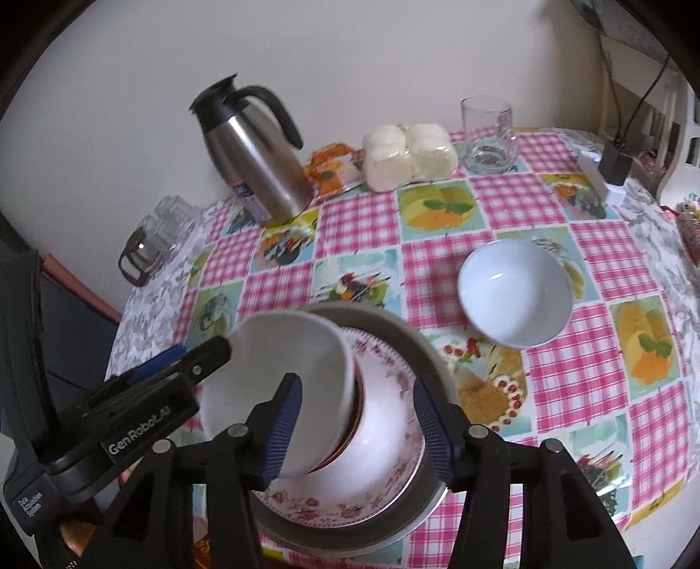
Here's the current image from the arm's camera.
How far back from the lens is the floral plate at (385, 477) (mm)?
Around 186 mm.
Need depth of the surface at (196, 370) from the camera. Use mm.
Around 129 mm.
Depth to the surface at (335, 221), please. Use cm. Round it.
Around 40 cm.
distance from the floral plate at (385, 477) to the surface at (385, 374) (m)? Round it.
Around 0.09 m.
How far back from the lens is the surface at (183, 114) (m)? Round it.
Around 0.40 m.
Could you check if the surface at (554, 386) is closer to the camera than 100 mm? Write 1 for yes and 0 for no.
0
